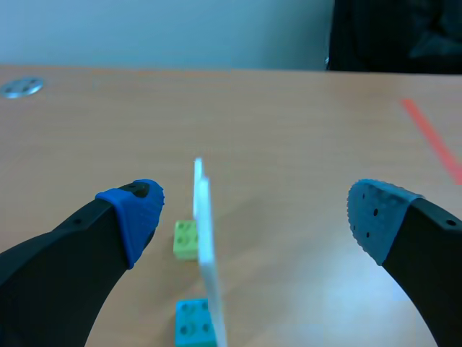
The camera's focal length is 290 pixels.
Q: If I'm looking through this camera, how far away is the studded lime-green brick near <186, 238> in cm? A rough figure will do.
A: 27 cm
Q: Hey, how wide's the studded lime-green brick near <186, 238> in cm? A rough figure will do.
A: 2 cm
Q: How long is the studded lime-green brick near <186, 238> at its longest point in cm? A rough figure will do.
A: 4 cm
Q: Need depth of the studded cyan brick near <193, 327> from the camera. [cm] A rough figure will do.
A: 22 cm
